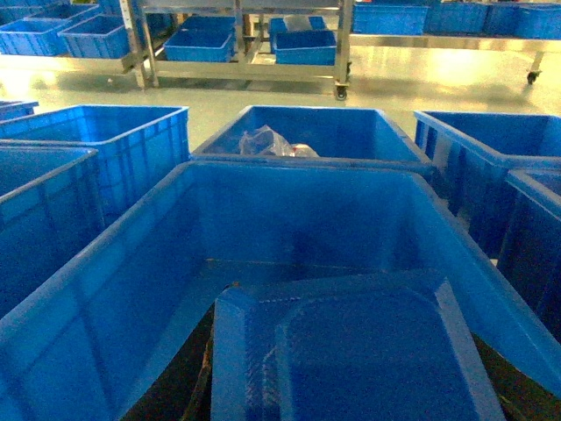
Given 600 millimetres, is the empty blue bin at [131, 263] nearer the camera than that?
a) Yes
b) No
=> a
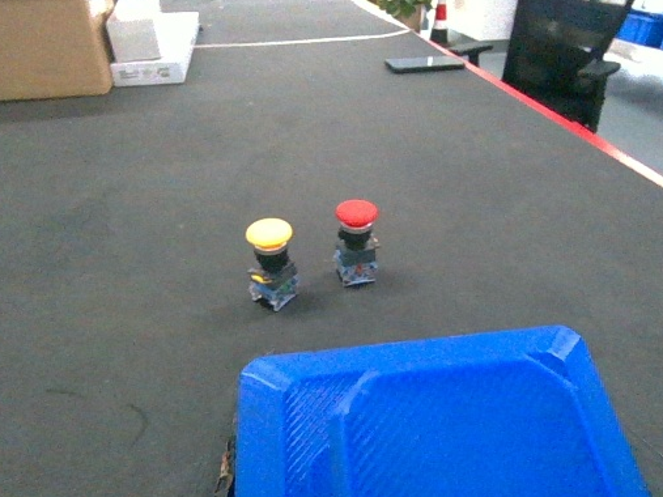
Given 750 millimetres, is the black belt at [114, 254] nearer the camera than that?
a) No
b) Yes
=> b
